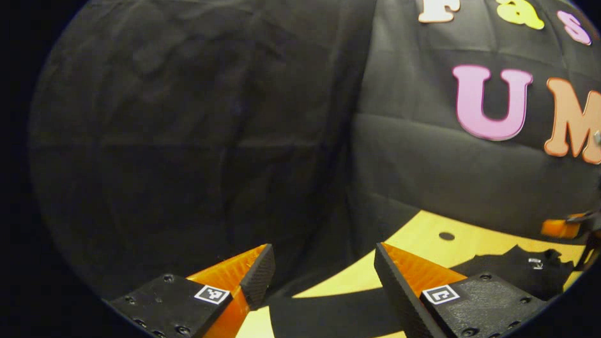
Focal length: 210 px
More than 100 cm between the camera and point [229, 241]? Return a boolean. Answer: False
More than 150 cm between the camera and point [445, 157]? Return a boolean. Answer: False
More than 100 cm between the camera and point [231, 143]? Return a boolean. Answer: False
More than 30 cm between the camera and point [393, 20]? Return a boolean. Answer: True
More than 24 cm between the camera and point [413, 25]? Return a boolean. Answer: True
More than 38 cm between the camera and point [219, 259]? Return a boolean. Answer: True
